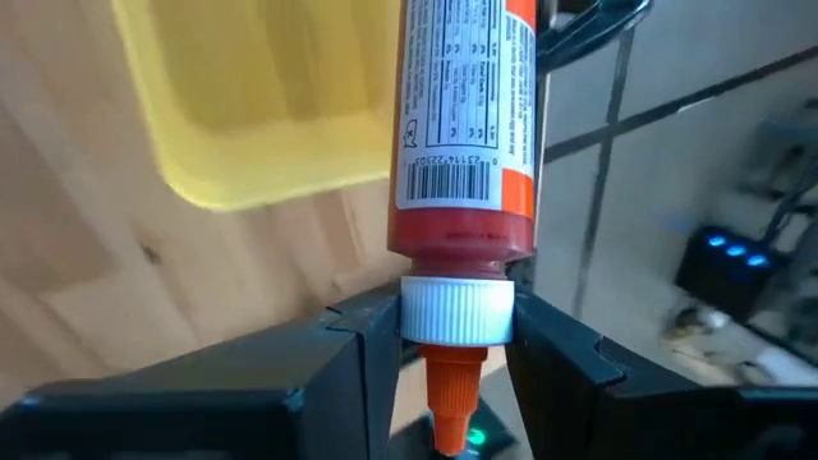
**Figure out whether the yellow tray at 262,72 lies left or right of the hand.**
Left

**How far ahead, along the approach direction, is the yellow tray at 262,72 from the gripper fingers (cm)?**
Roughly 11.3cm

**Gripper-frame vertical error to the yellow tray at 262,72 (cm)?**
5.7cm up

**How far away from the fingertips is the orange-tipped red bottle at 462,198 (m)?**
Roughly 0.034m

